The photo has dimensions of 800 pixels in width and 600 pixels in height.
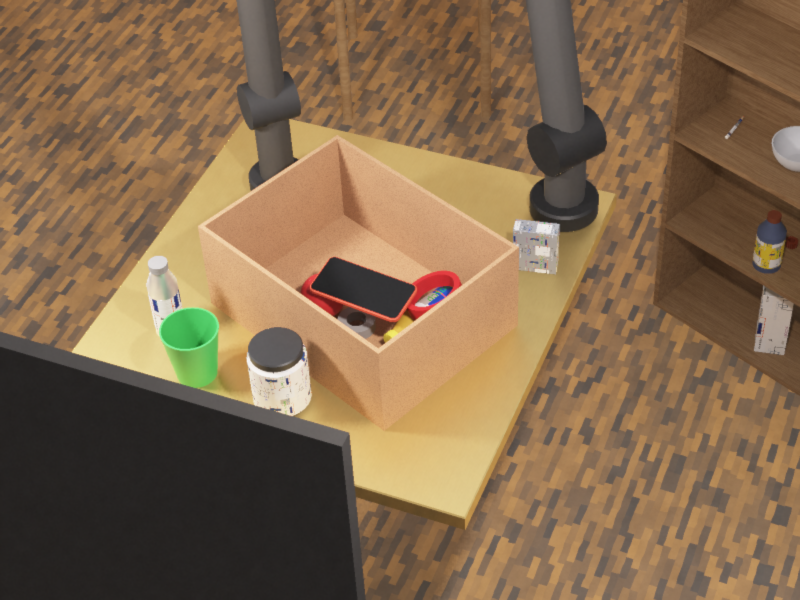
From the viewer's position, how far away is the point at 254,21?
254.6 cm

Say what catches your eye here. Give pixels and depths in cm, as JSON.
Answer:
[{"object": "bottle", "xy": [162, 290], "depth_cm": 250.0}, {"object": "jar", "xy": [279, 371], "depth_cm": 237.3}]

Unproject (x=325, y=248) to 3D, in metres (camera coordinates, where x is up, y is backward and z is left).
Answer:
(0.086, -2.705, 0.125)

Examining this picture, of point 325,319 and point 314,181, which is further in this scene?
point 314,181

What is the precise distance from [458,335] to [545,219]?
35.7 centimetres

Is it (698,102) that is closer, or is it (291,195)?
(291,195)

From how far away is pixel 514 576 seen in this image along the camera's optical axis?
3.358 metres

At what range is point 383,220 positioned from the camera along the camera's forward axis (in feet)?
8.787

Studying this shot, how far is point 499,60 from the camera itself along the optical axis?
4.615 m

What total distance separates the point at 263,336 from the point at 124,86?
2364mm

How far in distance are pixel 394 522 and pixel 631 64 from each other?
1.728m

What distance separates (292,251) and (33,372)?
0.959 m

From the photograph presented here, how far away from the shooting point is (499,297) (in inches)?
97.54

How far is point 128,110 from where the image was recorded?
178.02 inches

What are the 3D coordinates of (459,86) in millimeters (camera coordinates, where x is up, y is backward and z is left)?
(600, -4537, -167)

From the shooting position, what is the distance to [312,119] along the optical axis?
4.460 m

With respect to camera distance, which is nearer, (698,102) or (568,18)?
(568,18)

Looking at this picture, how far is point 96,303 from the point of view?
3982 mm
